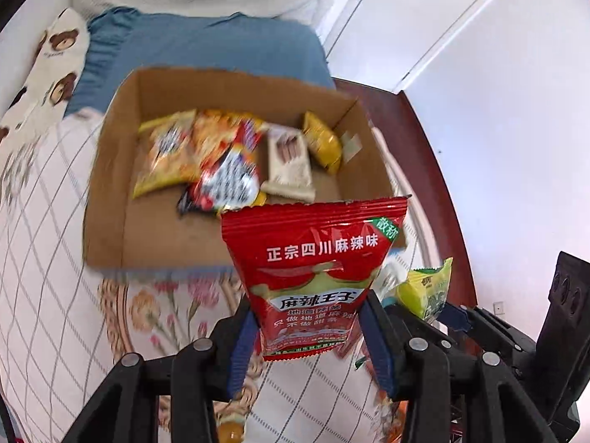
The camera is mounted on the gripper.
Operator: What's the biggest dimension of the yellow packet located at x=323, y=144?
Robot: 9.7 cm, roughly.
